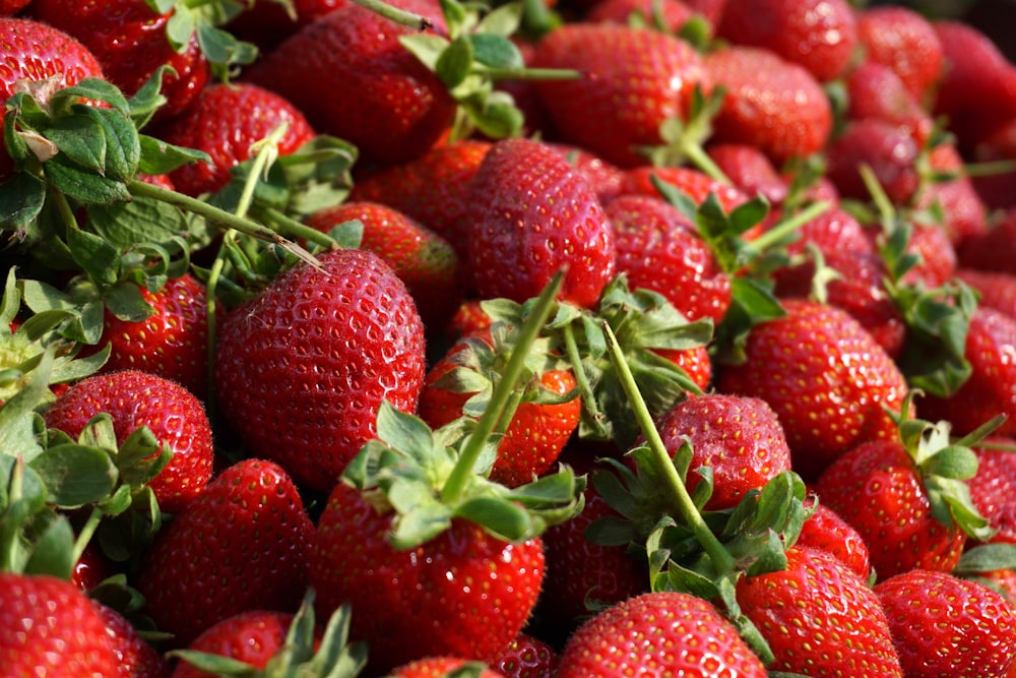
**Question:** With the gripper opened to 7.3 centimeters, will the ripe strawberry at (319, 362) fit between the fingers? True or false?
**Answer:** true

**Question:** With the gripper opened to 7 centimeters, will the strawberry calyx at (462, 464) fit between the fingers? True or false?
**Answer:** true

**Question:** What's the actual width across the green leaf at (75, 475)? No need to be exact.
**Answer:** My estimate is 1 centimeter.

**Question:** Please, the length of the strawberry calyx at (462, 464)? No need to be exact.
**Answer:** It's 5 centimeters long.

**Question:** What's the overall length of the green stem at (665, 463)? No need to be exact.
**Answer:** It comes to about 5 centimeters.

**Question:** If you measured from the camera, would the strawberry calyx at (462, 464) or the ripe strawberry at (319, 362) be closer?
**Answer:** The strawberry calyx is nearer the lens.

